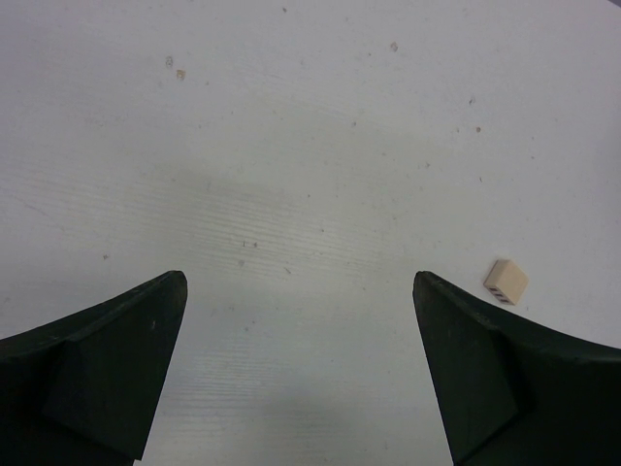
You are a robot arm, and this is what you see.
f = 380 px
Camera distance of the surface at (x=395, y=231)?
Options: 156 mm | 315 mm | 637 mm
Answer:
315 mm
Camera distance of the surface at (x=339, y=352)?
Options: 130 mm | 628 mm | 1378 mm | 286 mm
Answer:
286 mm
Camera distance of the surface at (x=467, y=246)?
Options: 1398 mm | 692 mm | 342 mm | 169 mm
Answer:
342 mm
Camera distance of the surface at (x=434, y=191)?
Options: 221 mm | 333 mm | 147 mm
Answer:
333 mm
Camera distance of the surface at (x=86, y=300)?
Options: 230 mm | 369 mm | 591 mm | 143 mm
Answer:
230 mm
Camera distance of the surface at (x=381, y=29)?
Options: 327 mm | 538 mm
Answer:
327 mm
